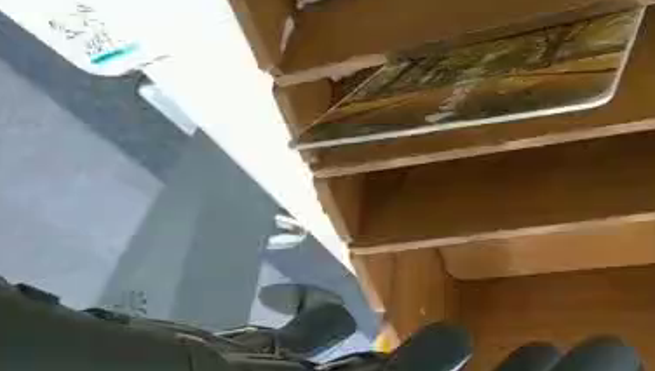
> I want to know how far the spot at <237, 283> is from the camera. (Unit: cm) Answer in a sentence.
The range from the camera to the spot at <237, 283> is 140.8cm.
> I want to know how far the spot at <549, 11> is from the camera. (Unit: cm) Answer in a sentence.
The range from the camera to the spot at <549, 11> is 14.8cm.
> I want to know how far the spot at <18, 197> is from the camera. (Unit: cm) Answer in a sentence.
The range from the camera to the spot at <18, 197> is 216.1cm.
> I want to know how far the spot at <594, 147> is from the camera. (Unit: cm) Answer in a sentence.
The range from the camera to the spot at <594, 147> is 18.2cm.
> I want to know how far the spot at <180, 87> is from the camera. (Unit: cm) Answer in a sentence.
The range from the camera to the spot at <180, 87> is 32.9cm.
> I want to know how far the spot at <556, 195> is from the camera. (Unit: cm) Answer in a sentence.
The range from the camera to the spot at <556, 195> is 17.9cm.
